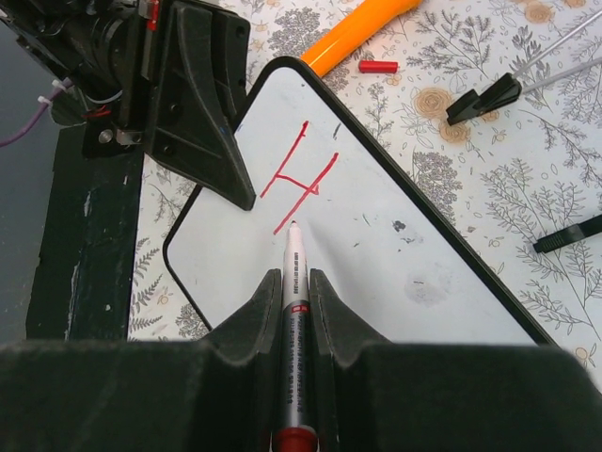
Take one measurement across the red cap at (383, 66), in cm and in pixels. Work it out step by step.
True span ~ 4.3 cm
Endpoints: (358, 66), (398, 66)
Span in the image = 398 - 358 = 40 px
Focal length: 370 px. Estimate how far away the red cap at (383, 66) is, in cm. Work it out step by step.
Distance = focal length * true span / span in the image = 370 * 4.3 / 40 = 39.8 cm
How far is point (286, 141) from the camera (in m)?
0.214
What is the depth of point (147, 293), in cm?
37.7
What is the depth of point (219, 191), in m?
0.245
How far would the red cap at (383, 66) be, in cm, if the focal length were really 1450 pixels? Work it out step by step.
Distance = focal length * true span / span in the image = 1450 * 4.3 / 40 = 155.9 cm
